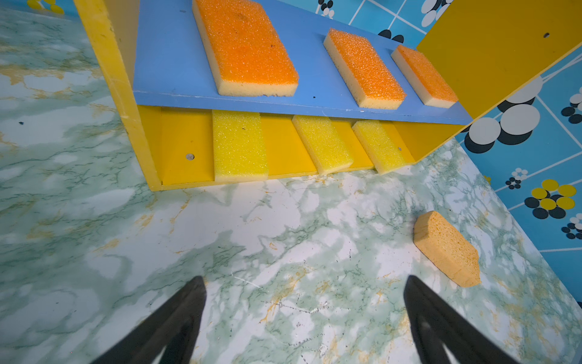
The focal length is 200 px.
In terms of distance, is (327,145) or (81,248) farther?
(327,145)

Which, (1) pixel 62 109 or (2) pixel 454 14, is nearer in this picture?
(1) pixel 62 109

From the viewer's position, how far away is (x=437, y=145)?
16.54 inches

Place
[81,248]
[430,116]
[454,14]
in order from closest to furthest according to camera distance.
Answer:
1. [81,248]
2. [430,116]
3. [454,14]

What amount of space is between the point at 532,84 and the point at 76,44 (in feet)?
3.192

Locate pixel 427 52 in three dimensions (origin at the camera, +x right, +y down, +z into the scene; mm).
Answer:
(298, -265, 418)

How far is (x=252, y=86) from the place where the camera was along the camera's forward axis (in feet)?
0.560

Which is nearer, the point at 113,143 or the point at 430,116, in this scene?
the point at 113,143

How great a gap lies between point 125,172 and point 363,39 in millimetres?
355

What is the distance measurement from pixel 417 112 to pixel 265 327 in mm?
329

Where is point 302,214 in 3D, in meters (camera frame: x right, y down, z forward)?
(0.019, 0.045, 0.311)

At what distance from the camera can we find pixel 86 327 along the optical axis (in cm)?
19.0

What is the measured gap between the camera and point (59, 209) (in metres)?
0.217

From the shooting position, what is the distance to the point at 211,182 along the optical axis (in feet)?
0.892

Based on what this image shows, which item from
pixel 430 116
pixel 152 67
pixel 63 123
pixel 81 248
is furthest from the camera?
pixel 430 116

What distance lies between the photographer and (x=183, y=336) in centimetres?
8.8

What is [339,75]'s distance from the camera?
254 millimetres

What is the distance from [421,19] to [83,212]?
0.826 metres

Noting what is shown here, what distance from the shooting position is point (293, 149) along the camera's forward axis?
34.7cm

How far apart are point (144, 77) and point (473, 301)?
0.538 metres

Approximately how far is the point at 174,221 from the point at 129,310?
0.083 metres

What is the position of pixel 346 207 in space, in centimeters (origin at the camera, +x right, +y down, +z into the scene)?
(9.6, 4.0, 34.5)

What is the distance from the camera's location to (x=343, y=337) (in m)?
0.256
